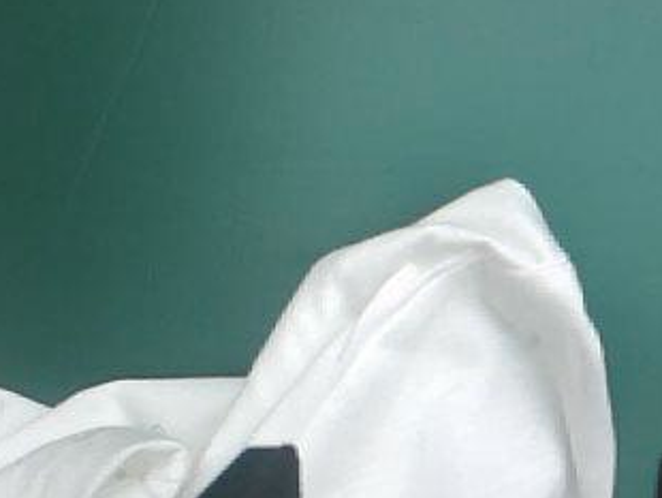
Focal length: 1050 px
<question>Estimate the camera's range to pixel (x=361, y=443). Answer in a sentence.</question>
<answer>Its depth is about 9.5 in.</answer>
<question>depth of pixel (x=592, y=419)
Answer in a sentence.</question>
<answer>Pixel (x=592, y=419) sits about 8.9 in away.</answer>
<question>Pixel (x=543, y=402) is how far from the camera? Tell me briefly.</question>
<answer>About 9.3 in from the camera.</answer>
